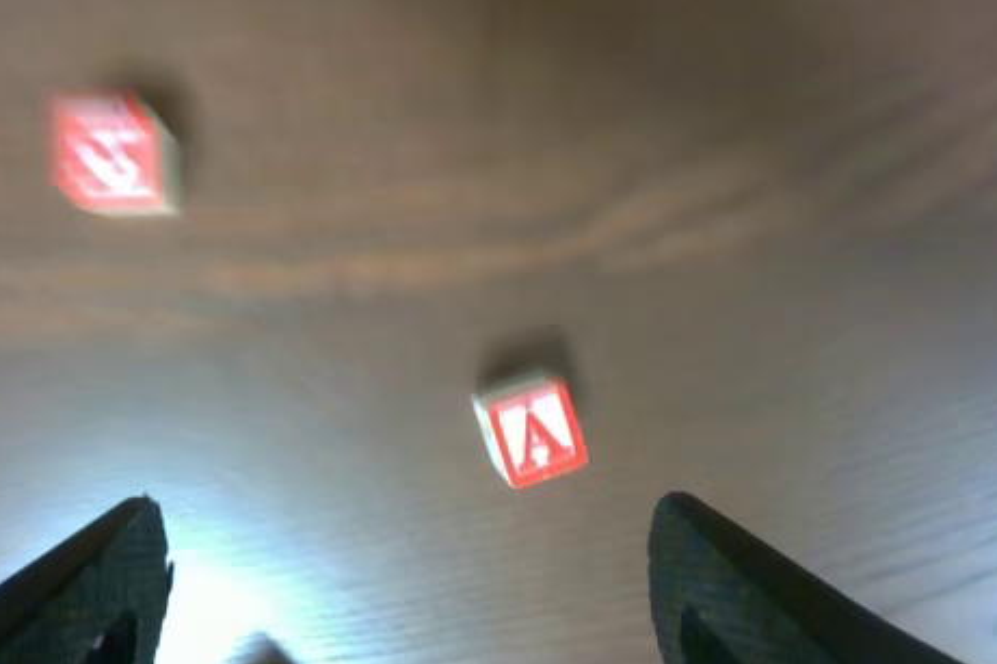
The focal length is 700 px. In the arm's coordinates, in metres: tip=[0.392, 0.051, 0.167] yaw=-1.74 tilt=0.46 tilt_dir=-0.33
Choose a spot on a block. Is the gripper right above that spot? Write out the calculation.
Block: at (530, 429)
Going straight down, the gripper lands at: (363, 397)
Offset right in the image ≈ 0.058 m
Offset up in the image ≈ -0.008 m
Image right, in the arm's axes = (cos(yaw), sin(yaw)) = (cos(-1.74), sin(-1.74)) = (-0.168, -0.986)
Image up, in the arm's axes = (-sin(yaw), cos(yaw)) = (0.986, -0.168)
Move = offset right × image right + offset up × image up = 0.058 × (-0.168, -0.986) + (-0.008) × (0.986, -0.168) = (-0.018, -0.056) m
Target = tip + move = (0.392, 0.051) + (-0.018, -0.056) = (0.374, -0.005) m
Distance to move = √((-0.018)² + (-0.056)²) = 0.059 m
Lined up (within 0.02 m)? 0.059 ≥ 0.02, so no
